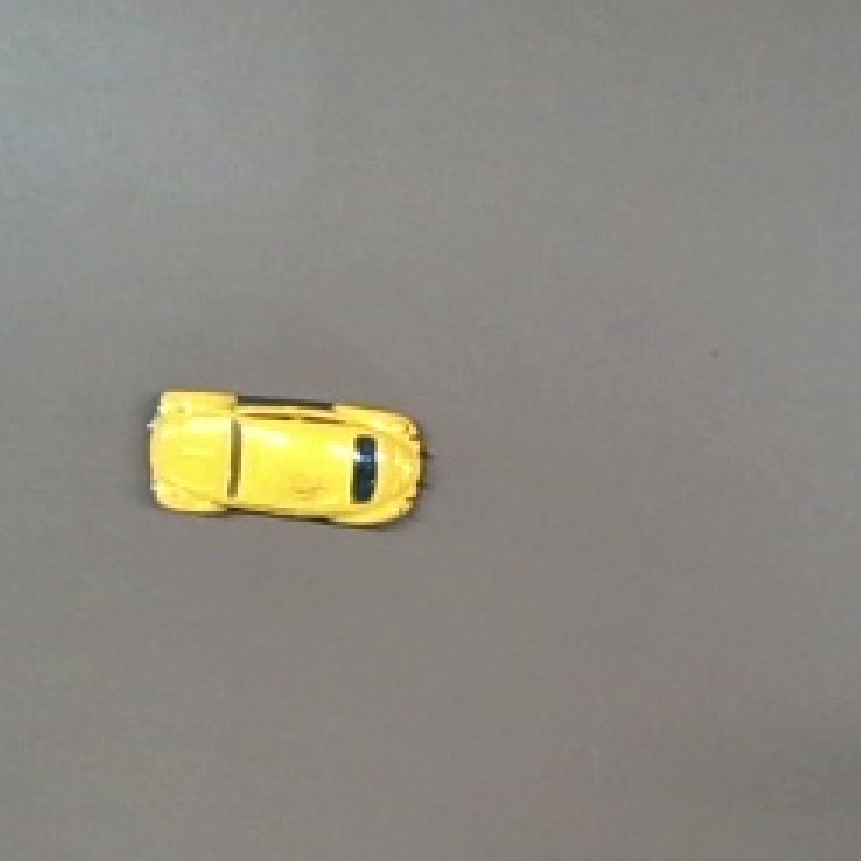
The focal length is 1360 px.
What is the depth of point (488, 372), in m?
0.542
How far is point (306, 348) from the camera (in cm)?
54.2
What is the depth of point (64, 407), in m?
0.547
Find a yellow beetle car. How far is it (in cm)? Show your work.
Pixel: (306, 460)
Edges: (153, 449), (422, 467)
Size in pixels = √((422 - 153)² + (467 - 449)²) = 270 px
Physical size ≈ 10.4 cm
Depth = focal length × physical size / size in pixels = 1360 × 10.4 / 270 = 52.4 cm
